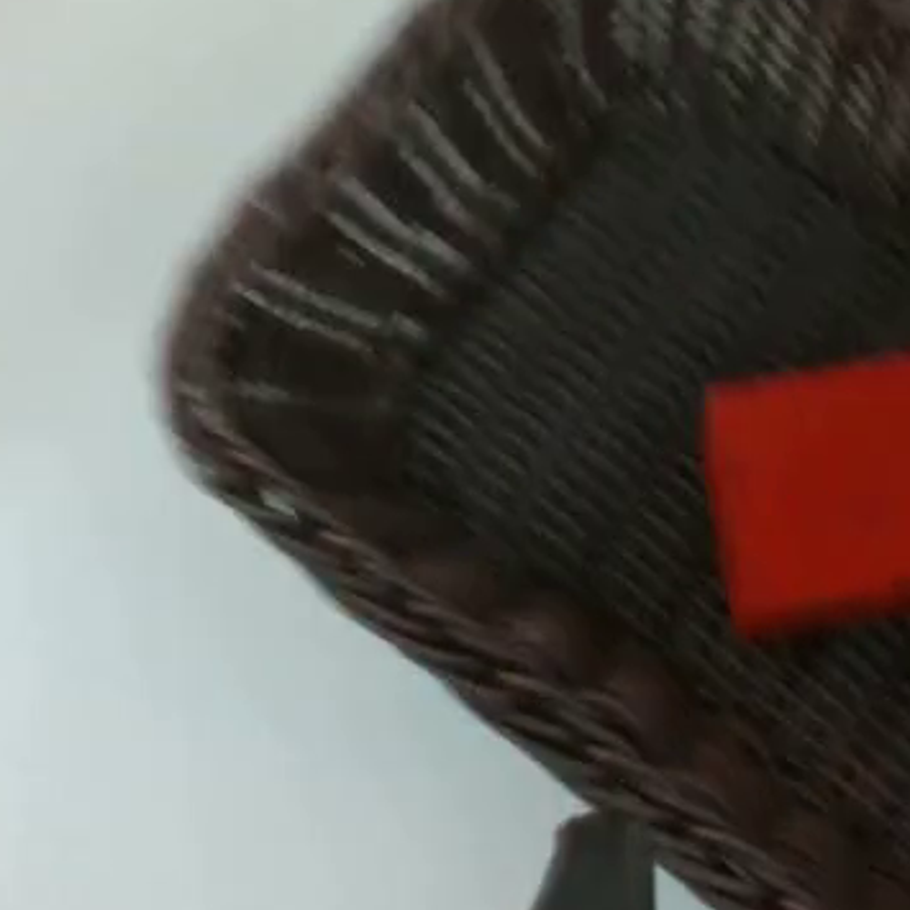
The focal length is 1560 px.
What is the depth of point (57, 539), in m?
0.397
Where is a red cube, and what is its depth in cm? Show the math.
Pixel: (834, 465)
Edge pixels: (821, 370), (861, 615)
Apparent span = √((861 − 821)² + (615 − 370)²) = 248 px
Real span ≈ 5.3 cm
Depth = focal length × real span ÷ apparent span = 1560 × 5.3 ÷ 248 = 33.3 cm
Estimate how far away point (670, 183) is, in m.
0.399
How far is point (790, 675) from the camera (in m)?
0.370
